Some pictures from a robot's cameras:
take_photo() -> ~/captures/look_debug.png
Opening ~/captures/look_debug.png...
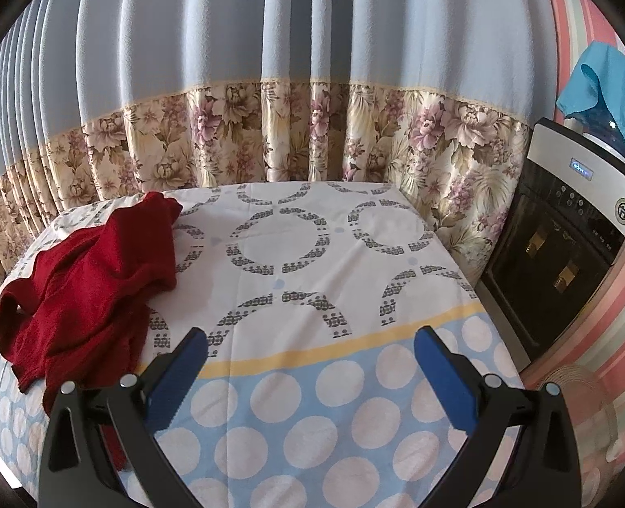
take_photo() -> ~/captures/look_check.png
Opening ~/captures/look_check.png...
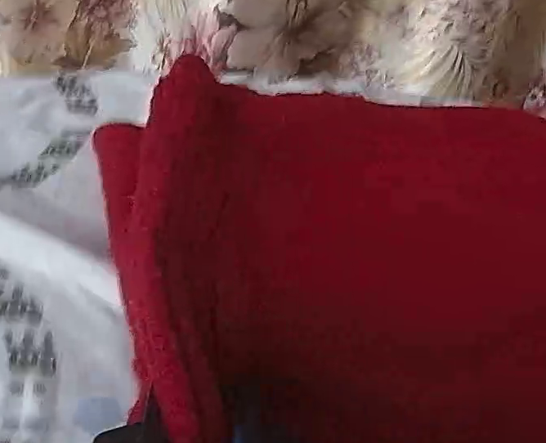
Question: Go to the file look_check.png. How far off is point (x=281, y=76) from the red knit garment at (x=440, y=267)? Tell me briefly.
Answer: About 38.0 centimetres.

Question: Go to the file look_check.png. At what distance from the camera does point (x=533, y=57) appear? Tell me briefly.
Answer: It's roughly 55.6 centimetres from the lens.

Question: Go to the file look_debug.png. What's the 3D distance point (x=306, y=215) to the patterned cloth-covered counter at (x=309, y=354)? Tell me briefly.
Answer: I'd say 26.8 centimetres.

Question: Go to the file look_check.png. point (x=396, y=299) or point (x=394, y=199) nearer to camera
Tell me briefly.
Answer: The nearer one is point (x=396, y=299).

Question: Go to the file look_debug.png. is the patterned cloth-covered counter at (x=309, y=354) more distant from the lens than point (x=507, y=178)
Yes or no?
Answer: No

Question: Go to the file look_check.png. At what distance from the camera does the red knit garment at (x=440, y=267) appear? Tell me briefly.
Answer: The camera is 18.7 centimetres from the red knit garment at (x=440, y=267).

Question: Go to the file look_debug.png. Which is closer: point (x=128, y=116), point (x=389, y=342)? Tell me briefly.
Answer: It's point (x=389, y=342).

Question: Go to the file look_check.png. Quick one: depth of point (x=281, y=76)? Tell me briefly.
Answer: Depth: 52.2 centimetres.

